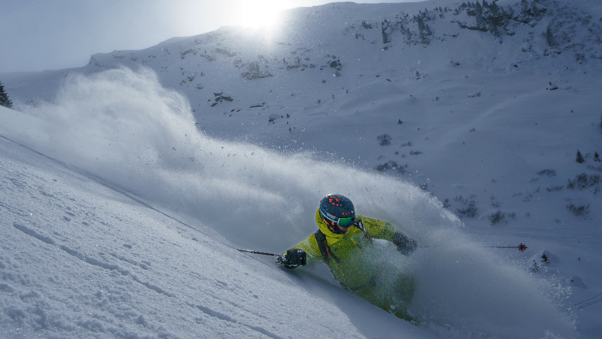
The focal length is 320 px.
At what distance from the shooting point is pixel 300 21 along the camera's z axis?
4846 cm

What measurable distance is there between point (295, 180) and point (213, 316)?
6.52 meters

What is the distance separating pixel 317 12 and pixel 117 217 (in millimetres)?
52762

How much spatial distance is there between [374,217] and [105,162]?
20.1 ft

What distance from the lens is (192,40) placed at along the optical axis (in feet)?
177

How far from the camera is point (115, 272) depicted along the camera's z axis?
82.0 inches

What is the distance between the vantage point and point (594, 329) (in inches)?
251

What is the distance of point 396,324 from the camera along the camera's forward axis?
4.03 m

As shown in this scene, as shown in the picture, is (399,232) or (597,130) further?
(597,130)

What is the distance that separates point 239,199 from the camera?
23.4 feet

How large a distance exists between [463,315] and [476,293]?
0.41 meters

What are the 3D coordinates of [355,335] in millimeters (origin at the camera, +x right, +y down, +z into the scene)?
(496, 1526, 2950)

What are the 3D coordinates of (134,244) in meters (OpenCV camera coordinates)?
(-1.46, 0.66, 2.81)

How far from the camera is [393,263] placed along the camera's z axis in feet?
16.3

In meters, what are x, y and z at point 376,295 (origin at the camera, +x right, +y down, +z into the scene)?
(1.13, 1.89, 4.84)

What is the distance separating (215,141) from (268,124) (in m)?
10.1

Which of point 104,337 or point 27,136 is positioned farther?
point 27,136

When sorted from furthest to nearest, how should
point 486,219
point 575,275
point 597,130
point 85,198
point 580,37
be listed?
point 580,37
point 597,130
point 486,219
point 575,275
point 85,198

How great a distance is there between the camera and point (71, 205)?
313 centimetres

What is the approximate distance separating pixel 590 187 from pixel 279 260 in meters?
12.4

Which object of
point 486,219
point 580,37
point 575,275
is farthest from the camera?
point 580,37

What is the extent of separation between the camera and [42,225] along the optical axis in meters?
2.33

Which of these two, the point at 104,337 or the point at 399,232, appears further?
the point at 399,232
